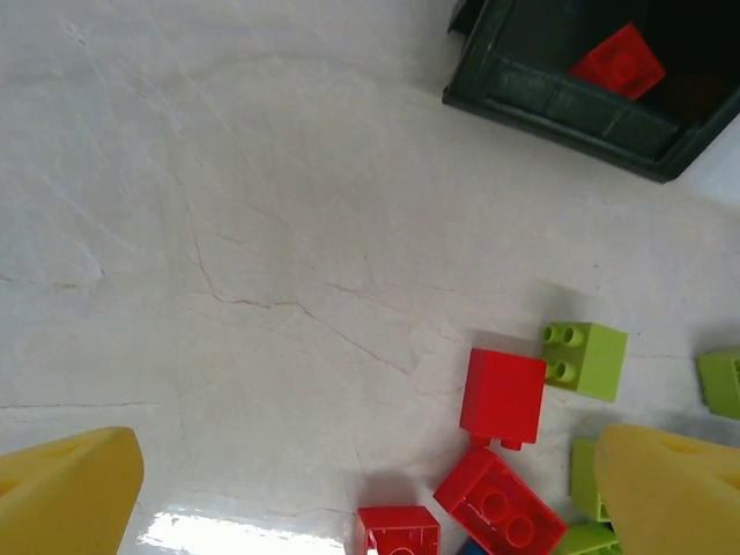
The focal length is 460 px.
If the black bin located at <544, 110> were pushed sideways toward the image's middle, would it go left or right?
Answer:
left
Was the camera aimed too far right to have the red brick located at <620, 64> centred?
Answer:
no
